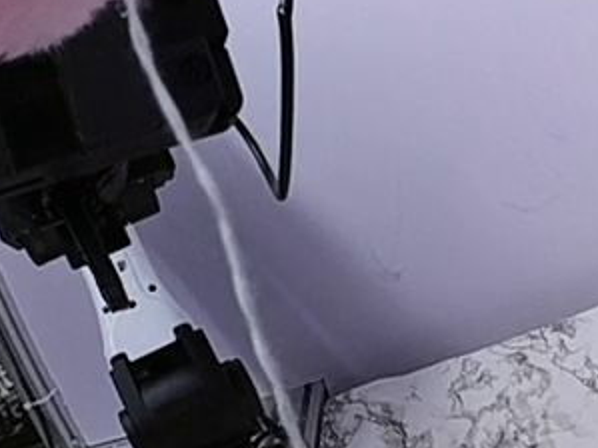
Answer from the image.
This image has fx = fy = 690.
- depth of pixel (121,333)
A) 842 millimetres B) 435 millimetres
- B) 435 millimetres
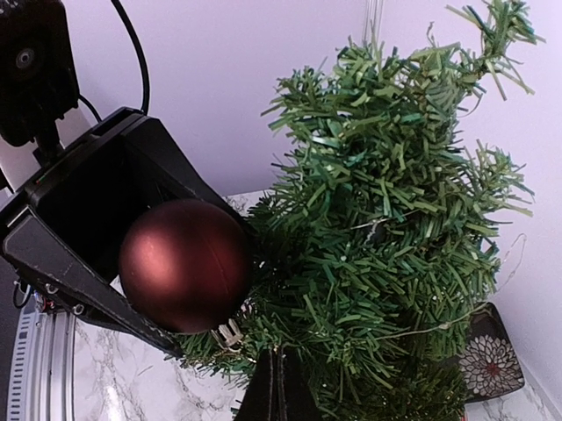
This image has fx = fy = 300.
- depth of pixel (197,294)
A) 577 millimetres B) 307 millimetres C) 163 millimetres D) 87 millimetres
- D) 87 millimetres
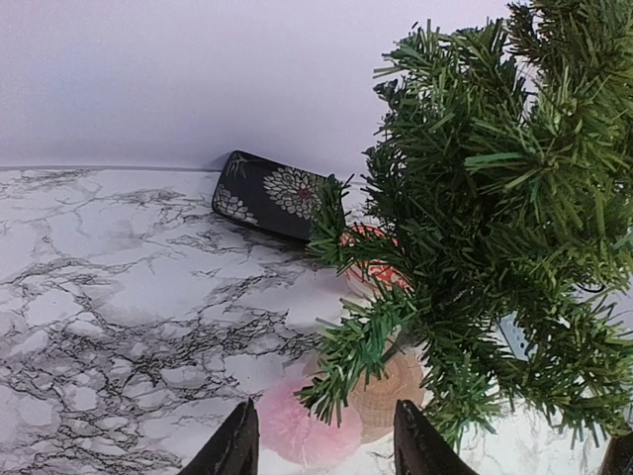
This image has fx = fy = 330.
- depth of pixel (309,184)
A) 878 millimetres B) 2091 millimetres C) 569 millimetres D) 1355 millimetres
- C) 569 millimetres
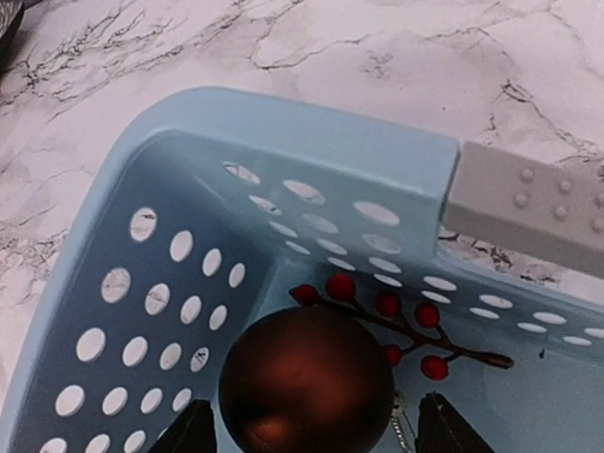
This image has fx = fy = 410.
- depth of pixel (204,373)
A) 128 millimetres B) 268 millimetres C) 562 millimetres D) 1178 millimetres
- A) 128 millimetres
